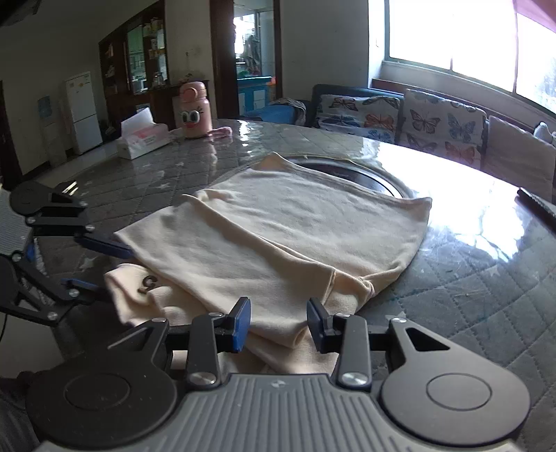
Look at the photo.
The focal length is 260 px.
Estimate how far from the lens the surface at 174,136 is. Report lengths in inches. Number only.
26.4
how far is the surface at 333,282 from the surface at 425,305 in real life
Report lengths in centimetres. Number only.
9.1
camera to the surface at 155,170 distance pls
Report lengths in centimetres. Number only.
45.3
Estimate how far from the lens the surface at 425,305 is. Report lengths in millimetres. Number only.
195
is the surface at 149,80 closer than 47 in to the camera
Nope.
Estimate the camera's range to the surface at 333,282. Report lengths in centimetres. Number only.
18.8
